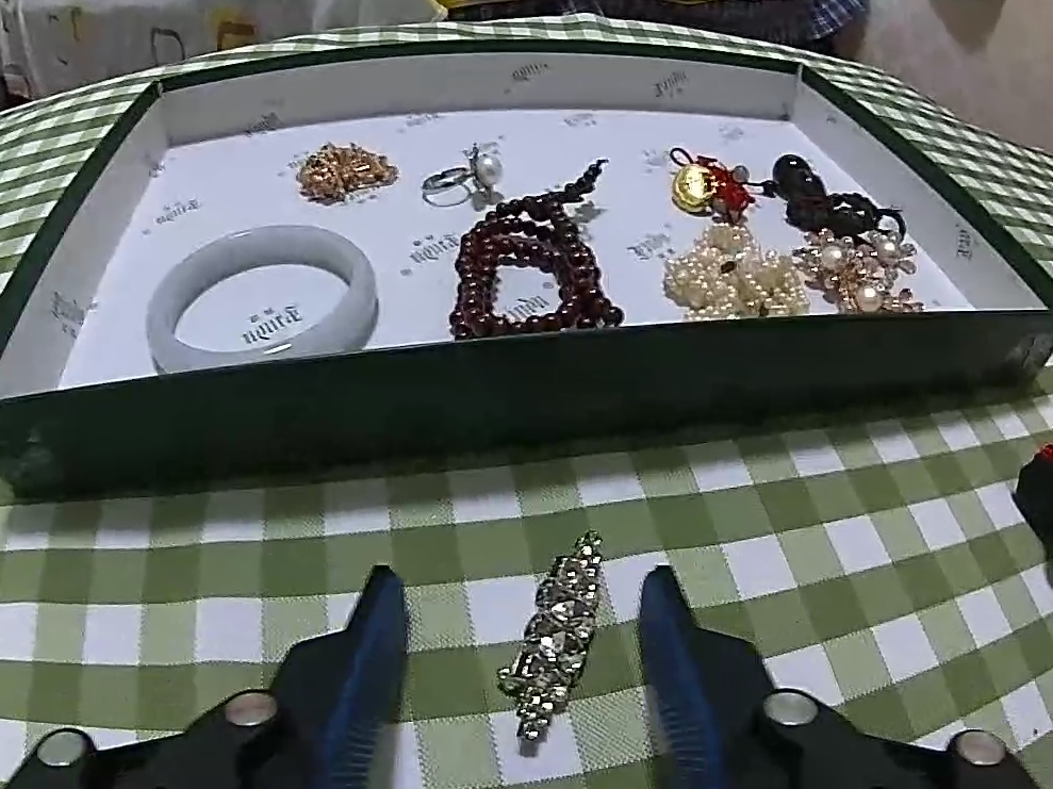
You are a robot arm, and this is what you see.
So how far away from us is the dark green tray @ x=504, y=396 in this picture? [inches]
5.5 in.
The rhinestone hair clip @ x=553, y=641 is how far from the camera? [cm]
12.2 cm.
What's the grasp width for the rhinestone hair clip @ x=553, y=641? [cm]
1.3 cm.
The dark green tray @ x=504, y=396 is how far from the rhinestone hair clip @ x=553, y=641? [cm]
5.2 cm.
